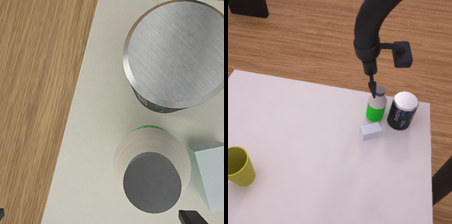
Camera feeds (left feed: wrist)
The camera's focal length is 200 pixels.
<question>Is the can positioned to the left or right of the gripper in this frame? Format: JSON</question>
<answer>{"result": "right"}</answer>
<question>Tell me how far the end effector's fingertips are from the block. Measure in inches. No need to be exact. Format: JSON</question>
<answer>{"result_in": 5}</answer>
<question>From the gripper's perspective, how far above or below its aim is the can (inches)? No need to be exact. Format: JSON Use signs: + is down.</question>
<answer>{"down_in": -3}</answer>
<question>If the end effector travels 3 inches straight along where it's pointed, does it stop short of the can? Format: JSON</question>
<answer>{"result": false}</answer>
